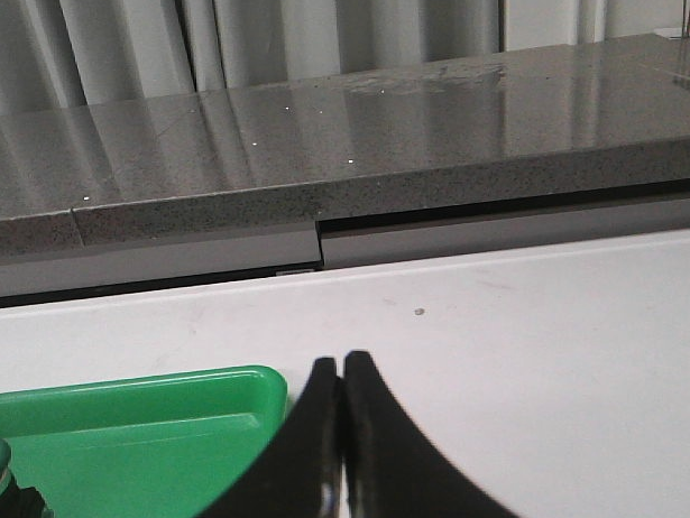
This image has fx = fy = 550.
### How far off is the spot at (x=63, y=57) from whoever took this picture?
110.5 cm

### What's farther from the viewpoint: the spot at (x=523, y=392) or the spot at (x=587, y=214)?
the spot at (x=587, y=214)

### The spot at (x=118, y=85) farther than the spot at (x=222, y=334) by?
64.5 cm

